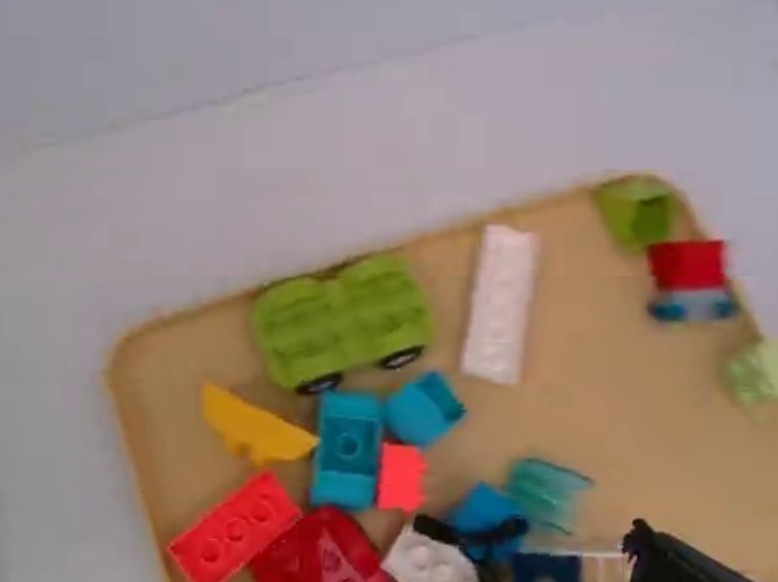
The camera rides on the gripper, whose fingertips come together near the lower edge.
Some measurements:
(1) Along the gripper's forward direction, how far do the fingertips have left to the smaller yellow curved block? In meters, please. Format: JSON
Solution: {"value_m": 0.202}
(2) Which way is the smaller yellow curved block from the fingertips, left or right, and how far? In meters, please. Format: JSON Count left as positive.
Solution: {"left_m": 0.026}
